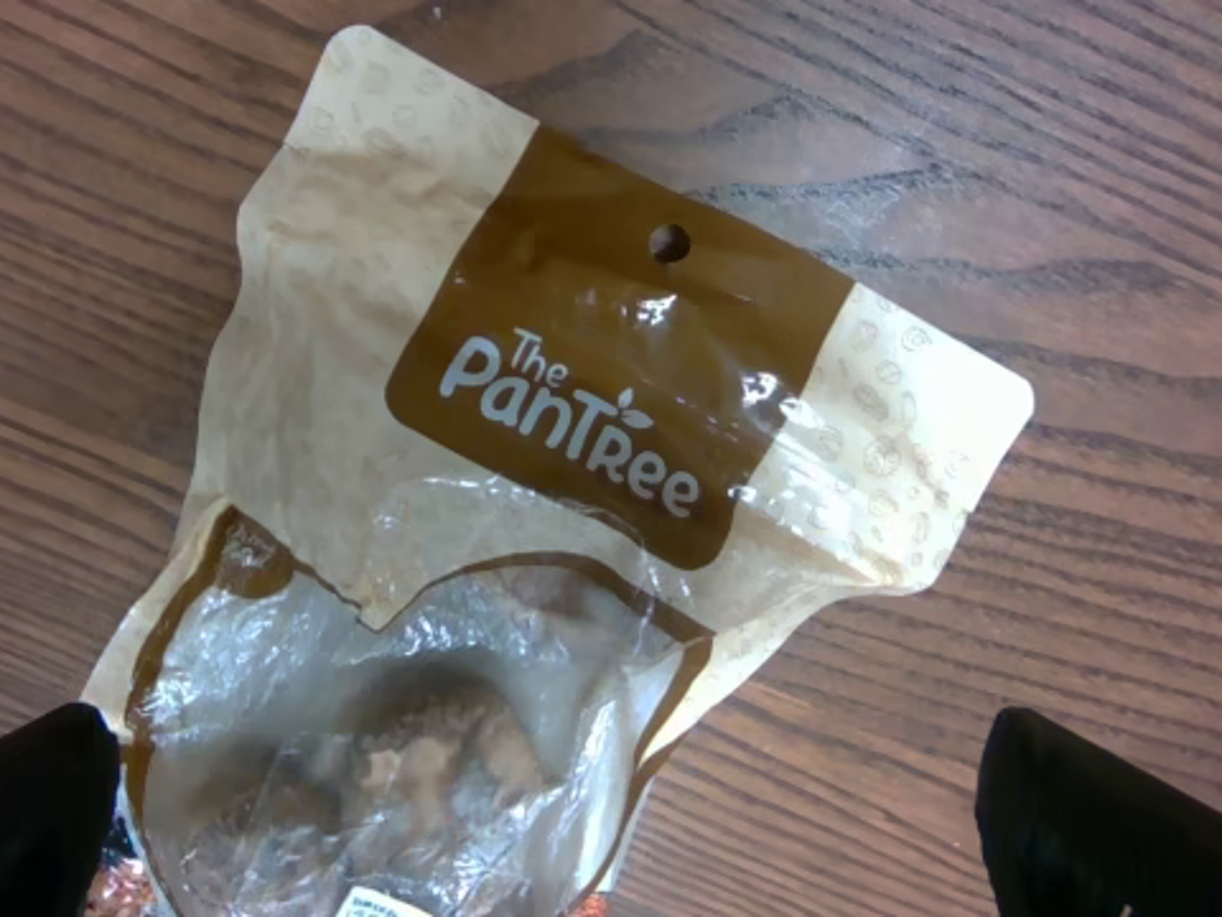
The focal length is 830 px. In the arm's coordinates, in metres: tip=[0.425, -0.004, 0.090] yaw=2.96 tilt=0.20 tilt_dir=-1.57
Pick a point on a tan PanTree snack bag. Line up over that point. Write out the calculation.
Tan PanTree snack bag: at (589, 441)
Going straight down, the gripper lands at: (544, 547)
Gap right in the picture: about 0.008 m
Gap up in the picture: about 0.021 m
Picture right, in the arm's axes = (cos(yaw), sin(yaw)) = (cos(2.96), sin(2.96)) = (-0.984, 0.181)
Picture up, in the arm's axes = (-sin(yaw), cos(yaw)) = (-0.181, -0.984)
Move = gap right * picture right + gap up * picture up = 0.008 * (-0.984, 0.181) + 0.021 * (-0.181, -0.984) = (-0.012, -0.019) m
Goal = tip + move = (0.425, -0.004) + (-0.012, -0.019) = (0.413, -0.023) m
Length of the move = sqrt((-0.012)^2 + (-0.019)^2) = 0.022 m
Already lined up (within 0.02 m)? 0.022 >= 0.02, so no
